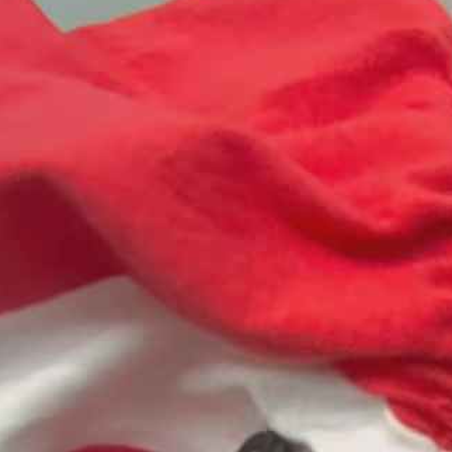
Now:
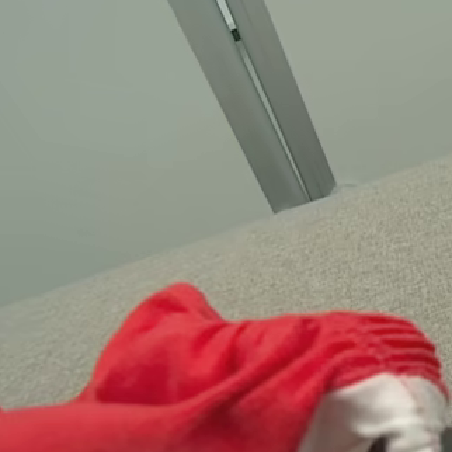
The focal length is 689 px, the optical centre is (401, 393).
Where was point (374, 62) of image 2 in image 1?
out of view
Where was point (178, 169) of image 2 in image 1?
out of view
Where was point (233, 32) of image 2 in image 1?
out of view
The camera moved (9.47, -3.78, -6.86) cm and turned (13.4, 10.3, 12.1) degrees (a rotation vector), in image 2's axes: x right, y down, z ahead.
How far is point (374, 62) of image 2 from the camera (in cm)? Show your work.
Match in image 1: out of view, so can't triangulate
Depth ≈ 57.4 cm
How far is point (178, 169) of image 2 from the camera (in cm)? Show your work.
Match in image 1: out of view, so can't triangulate
Depth ≈ 60.7 cm
